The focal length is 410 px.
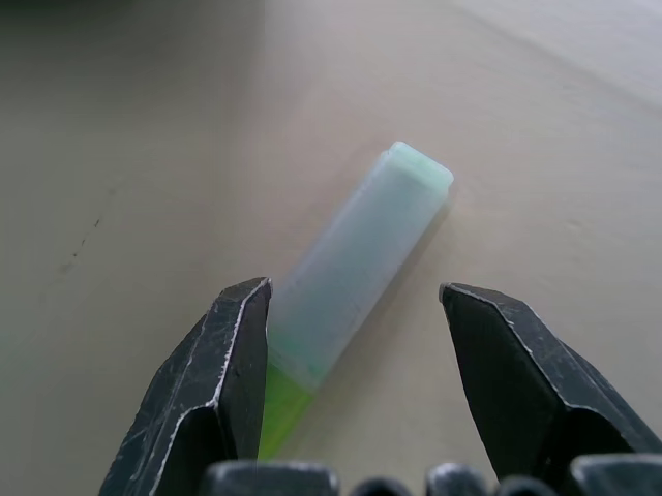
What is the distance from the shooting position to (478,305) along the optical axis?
0.080 metres

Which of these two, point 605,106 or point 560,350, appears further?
point 605,106

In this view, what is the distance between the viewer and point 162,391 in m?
0.060

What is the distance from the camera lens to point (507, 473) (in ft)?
0.219

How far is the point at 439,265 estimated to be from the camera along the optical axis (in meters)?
0.124

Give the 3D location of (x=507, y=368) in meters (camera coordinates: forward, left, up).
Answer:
(0.069, -0.031, -0.021)

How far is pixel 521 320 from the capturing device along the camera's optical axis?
72 millimetres

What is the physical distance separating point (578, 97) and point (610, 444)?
0.137 metres

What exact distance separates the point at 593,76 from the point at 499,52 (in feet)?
0.120

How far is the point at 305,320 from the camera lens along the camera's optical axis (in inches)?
4.12

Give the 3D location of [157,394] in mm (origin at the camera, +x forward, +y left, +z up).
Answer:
(60, 25, -22)

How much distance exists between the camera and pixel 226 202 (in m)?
0.127

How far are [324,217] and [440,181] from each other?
0.037m

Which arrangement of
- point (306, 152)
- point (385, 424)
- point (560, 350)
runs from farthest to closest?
point (306, 152) → point (385, 424) → point (560, 350)

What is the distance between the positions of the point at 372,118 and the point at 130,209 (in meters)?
0.085

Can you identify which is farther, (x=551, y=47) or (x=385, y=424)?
(x=551, y=47)

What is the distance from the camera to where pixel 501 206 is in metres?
0.133
